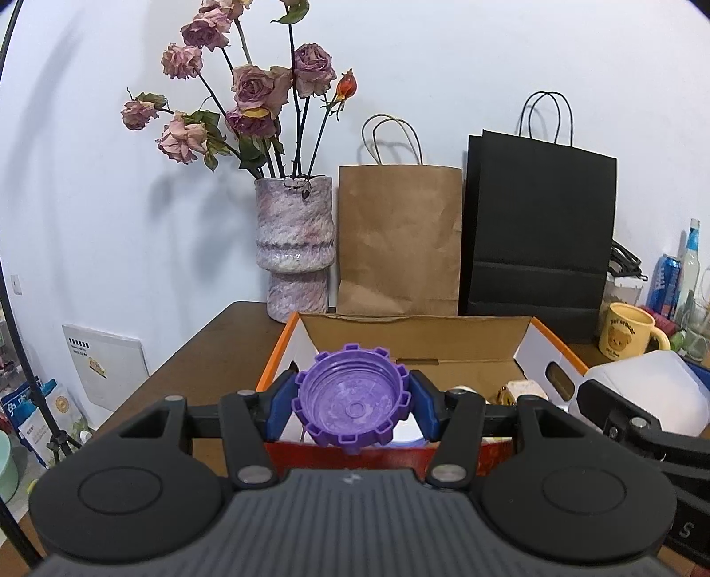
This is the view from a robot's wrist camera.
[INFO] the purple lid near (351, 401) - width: 47 mm
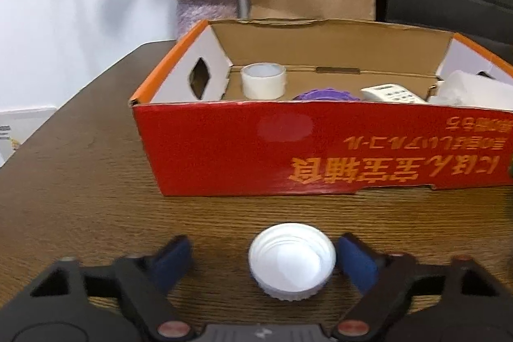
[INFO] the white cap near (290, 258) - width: 40 mm
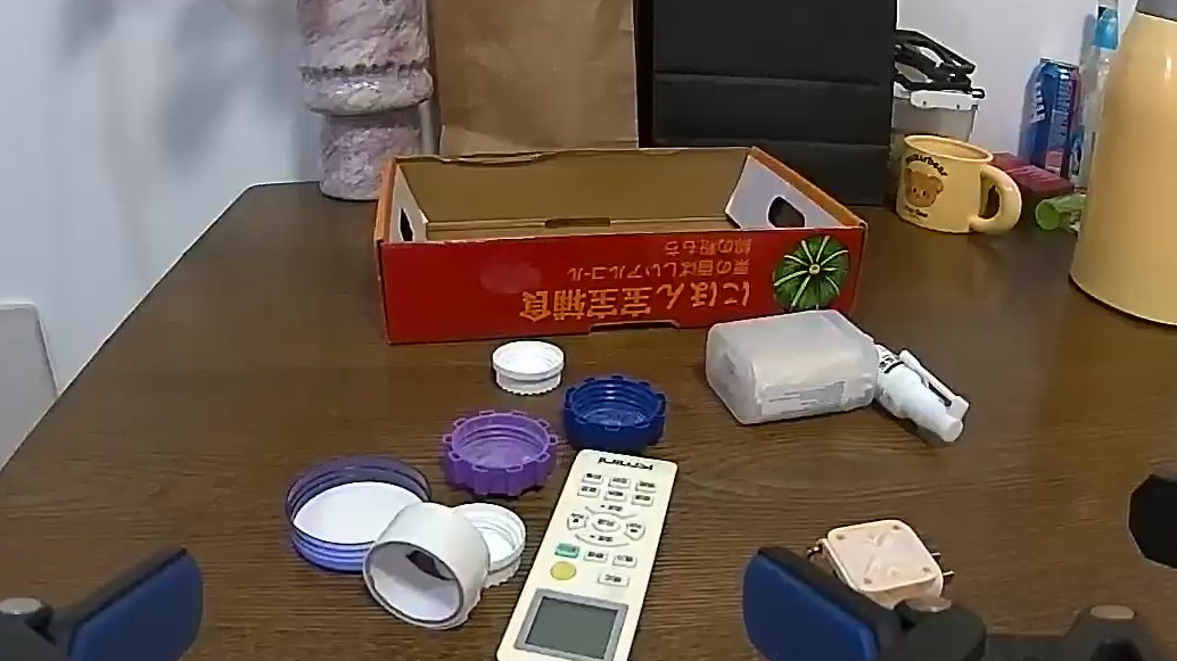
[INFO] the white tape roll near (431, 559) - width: 43 mm
